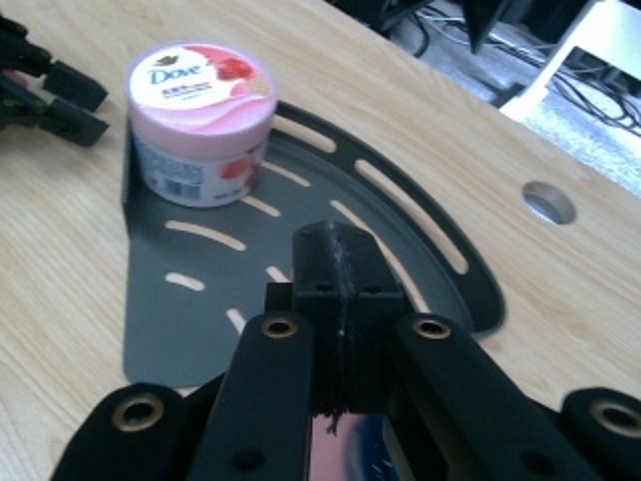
<question>camera to the tray near (193,301) distance pls
a: 0.10 m b: 0.26 m c: 0.16 m d: 0.42 m</question>
<answer>b</answer>
<question>Which one is more in the foreground, the surface at (371,317) or the jar near (201,121)?
a: the jar near (201,121) b: the surface at (371,317)</question>
<answer>b</answer>
<question>Give me the direct distance from the surface at (371,317) to the surface at (201,29).
a: 0.73 m b: 0.43 m</question>
<answer>b</answer>
<question>Distance of the surface at (281,143) from the lens?
a: 0.58 m b: 0.36 m</question>
<answer>b</answer>
<question>quick q: the surface at (629,301) under 0.5 m from the cam?
a: Yes b: No</question>
<answer>a</answer>
